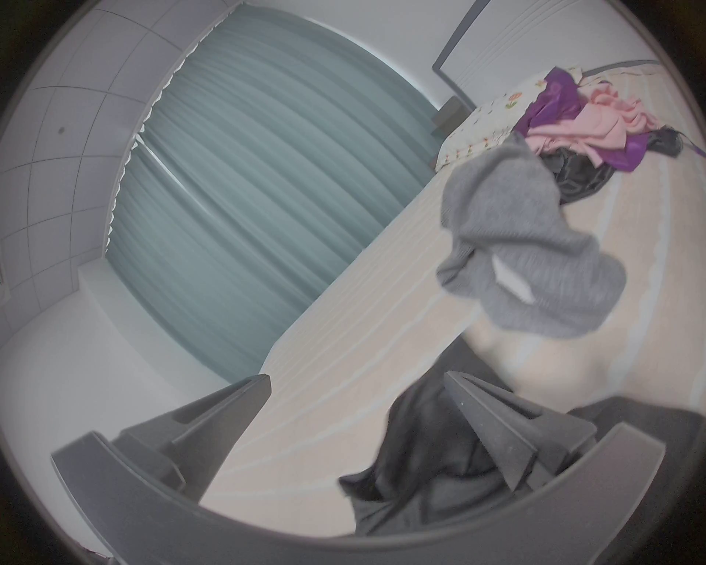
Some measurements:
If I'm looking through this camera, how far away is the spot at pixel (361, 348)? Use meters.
0.338 m

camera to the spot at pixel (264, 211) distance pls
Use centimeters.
124.6 cm

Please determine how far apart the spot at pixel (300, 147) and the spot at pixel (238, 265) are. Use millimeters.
993 mm

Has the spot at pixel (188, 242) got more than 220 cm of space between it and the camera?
No

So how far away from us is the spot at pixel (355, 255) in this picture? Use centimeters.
136.3 cm

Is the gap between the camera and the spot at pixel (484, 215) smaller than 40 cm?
Yes

